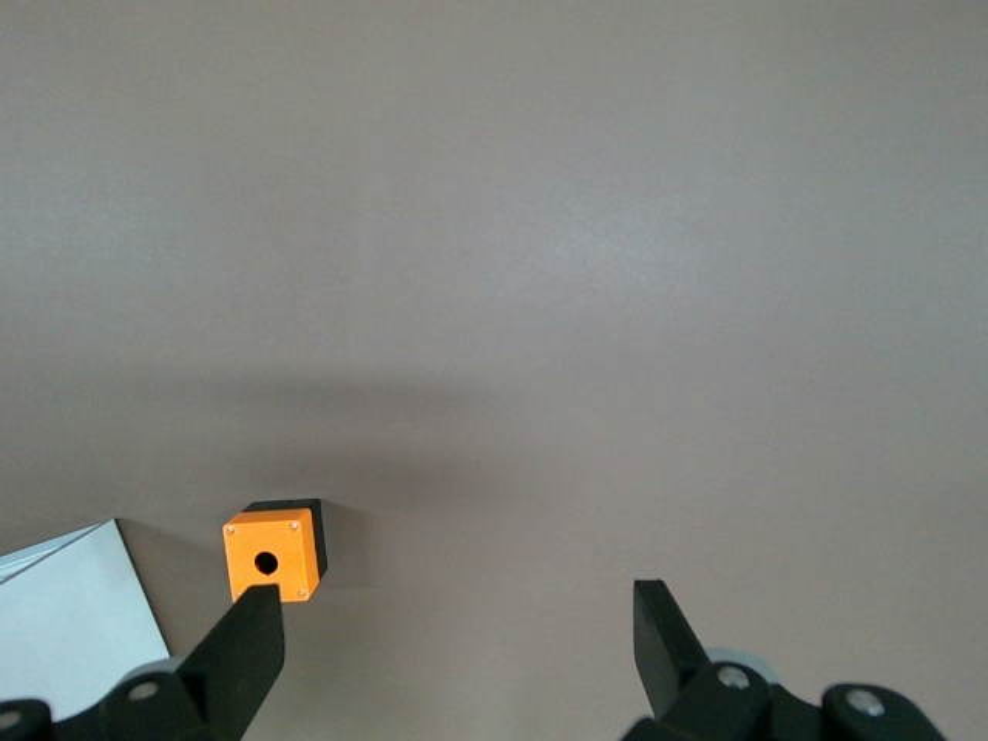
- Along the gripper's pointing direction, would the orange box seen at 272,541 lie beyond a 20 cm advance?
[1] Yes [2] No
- 1
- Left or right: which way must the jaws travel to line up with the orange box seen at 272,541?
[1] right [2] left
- 2
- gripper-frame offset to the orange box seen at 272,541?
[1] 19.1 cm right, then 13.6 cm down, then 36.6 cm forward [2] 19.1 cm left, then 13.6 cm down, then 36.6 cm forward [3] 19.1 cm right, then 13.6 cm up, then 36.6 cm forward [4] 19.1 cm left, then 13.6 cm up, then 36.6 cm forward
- 2
